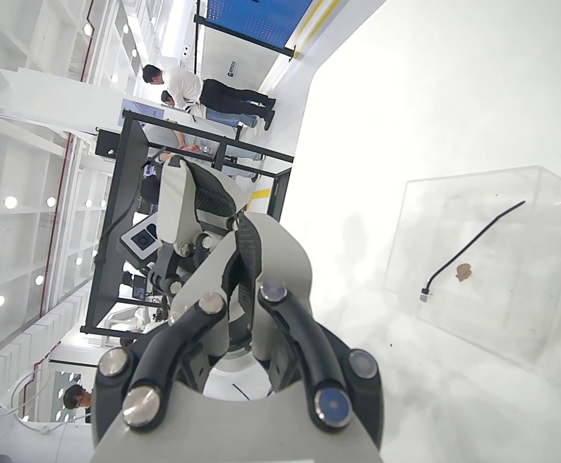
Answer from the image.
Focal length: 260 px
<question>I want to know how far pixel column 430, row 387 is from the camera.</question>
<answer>217 millimeters or so.</answer>
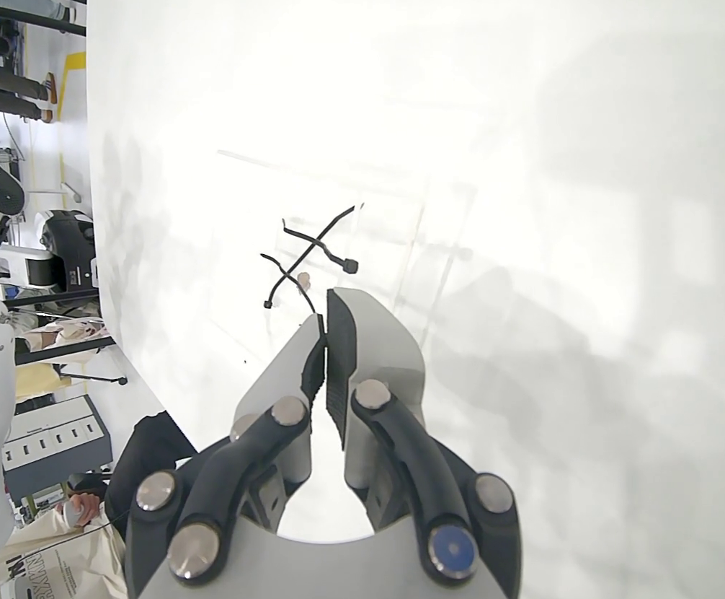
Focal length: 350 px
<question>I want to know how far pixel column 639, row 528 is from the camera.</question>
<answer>118 millimeters or so.</answer>
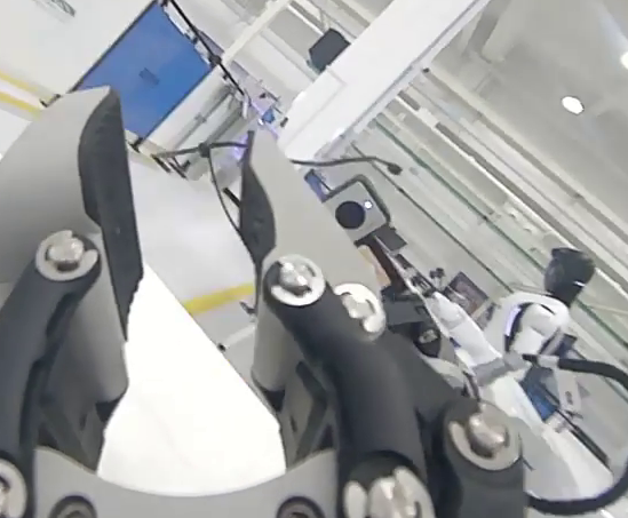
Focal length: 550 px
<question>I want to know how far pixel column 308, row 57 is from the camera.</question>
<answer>6636 millimeters or so.</answer>
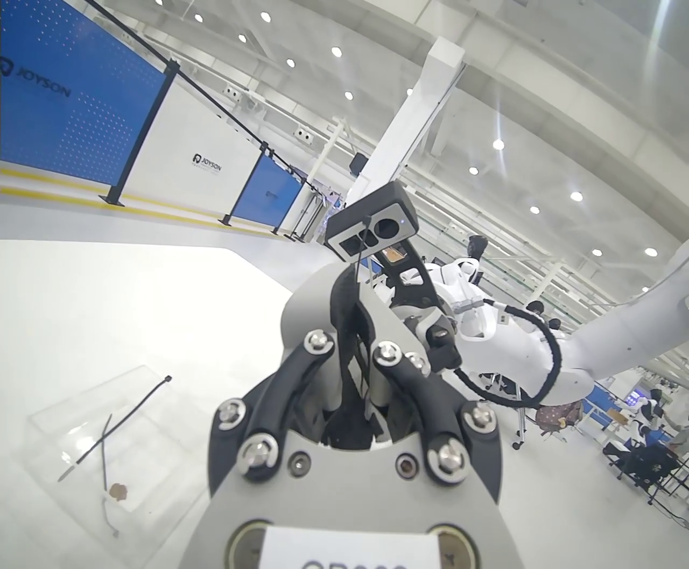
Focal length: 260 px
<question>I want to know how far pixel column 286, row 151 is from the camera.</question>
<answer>5392 millimeters or so.</answer>
